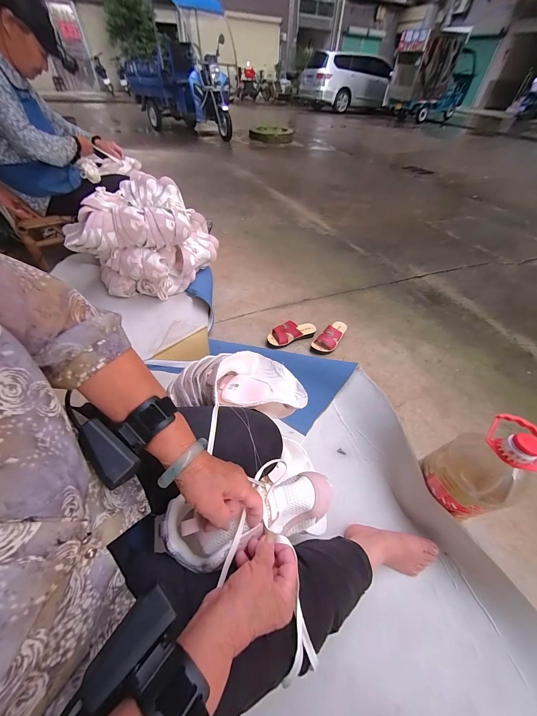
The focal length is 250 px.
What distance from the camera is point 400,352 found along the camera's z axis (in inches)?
43.51

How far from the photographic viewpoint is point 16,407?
0.18 meters

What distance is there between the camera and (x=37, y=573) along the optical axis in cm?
15.6

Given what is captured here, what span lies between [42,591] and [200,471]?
135 mm

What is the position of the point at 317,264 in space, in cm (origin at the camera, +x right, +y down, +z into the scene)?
(31.0, -58.6, 158.6)

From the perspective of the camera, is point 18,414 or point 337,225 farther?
point 337,225

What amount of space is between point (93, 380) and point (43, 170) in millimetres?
1328

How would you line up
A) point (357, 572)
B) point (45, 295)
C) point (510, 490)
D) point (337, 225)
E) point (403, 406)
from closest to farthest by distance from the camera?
point (45, 295), point (357, 572), point (510, 490), point (403, 406), point (337, 225)

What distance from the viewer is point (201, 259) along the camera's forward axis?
3.986 feet

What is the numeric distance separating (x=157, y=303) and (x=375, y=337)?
1.01m

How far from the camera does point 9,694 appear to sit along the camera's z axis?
15.8 cm

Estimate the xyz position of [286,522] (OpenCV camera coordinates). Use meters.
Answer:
(0.025, 0.229, 0.351)

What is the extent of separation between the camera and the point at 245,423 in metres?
0.41

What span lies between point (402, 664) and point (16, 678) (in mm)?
656

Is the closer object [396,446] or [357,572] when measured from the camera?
[357,572]

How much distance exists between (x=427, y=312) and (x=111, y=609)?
153.4 cm

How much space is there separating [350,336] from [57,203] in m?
1.41

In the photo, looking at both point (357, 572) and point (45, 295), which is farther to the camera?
point (357, 572)

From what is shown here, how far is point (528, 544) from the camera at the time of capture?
0.65 m

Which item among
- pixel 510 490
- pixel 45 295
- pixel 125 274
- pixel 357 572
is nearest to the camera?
pixel 45 295

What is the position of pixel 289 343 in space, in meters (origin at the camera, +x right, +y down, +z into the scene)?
(0.088, -0.061, 1.050)

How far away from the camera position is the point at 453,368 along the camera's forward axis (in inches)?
41.99

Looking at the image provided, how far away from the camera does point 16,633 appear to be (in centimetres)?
14.3
